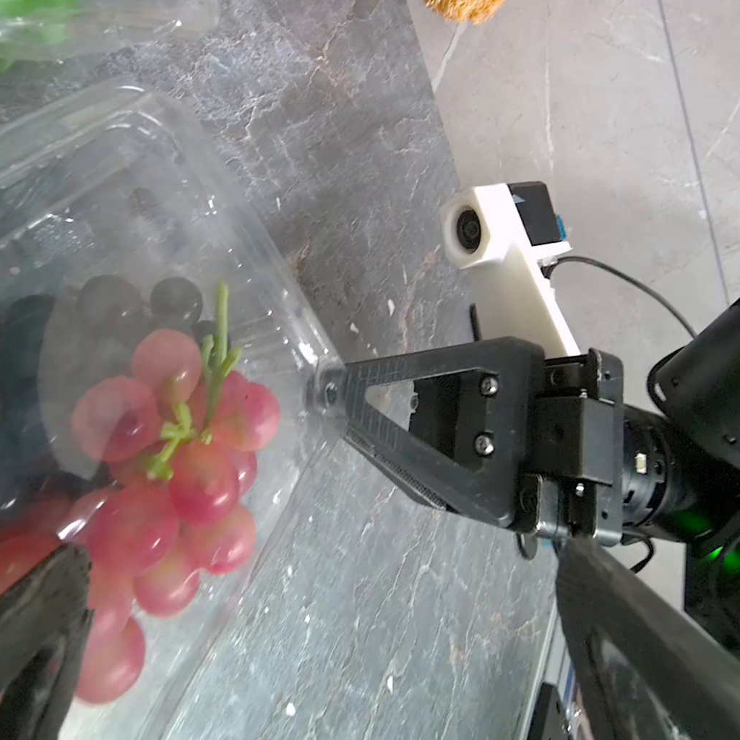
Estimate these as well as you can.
[request] Relative to where the hand is now, is the container at (98, 189) left or right? Answer in JSON.
[reply] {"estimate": "left"}
[request] How far up or down in the gripper frame must the TCP shift to be aligned with the container at (98, 189), in millimetres? Answer in JSON. Positive means down.
[reply] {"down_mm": -41}
[request] How far away does the container at (98, 189) sit from the point where this was shot, in millimetres? Answer in JSON.
[reply] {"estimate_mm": 187}
